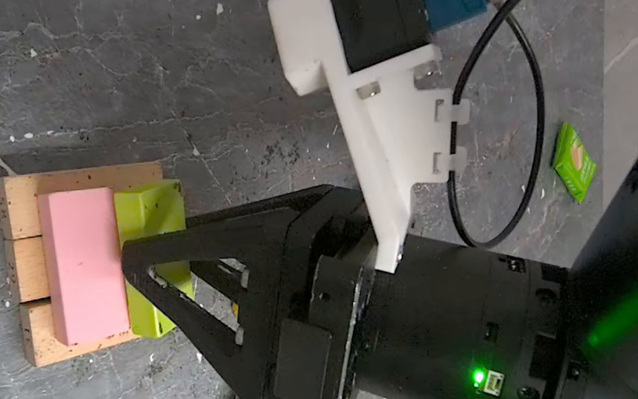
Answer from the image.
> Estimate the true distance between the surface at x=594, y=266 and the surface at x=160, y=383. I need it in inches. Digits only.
8.0
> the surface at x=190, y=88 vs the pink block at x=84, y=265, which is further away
surface at x=190, y=88
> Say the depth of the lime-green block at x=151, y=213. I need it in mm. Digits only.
228
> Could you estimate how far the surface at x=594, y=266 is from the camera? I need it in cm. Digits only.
14.7
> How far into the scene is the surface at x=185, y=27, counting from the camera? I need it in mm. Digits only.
282
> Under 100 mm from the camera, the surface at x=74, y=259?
no
